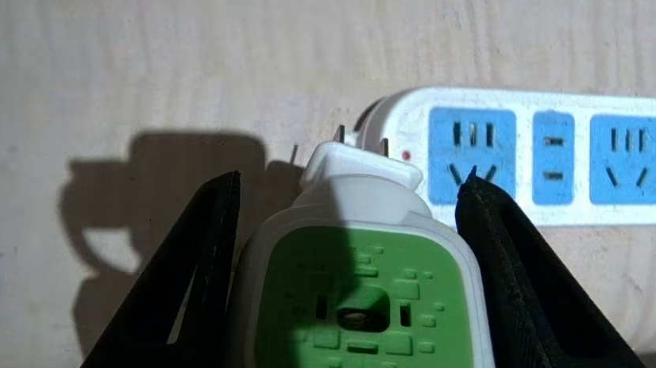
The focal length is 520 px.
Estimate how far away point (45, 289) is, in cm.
20.0
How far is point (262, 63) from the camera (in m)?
0.211
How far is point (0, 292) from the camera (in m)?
0.197
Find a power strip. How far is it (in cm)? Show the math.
Pixel: (601, 159)
Opposite edges: (559, 93), (559, 224)
Size in the image = 224 − 93 = 131 px
Real size ≈ 5.2 cm
Depth = focal length × real size / size in the image = 520 × 5.2 / 131 = 20.6 cm
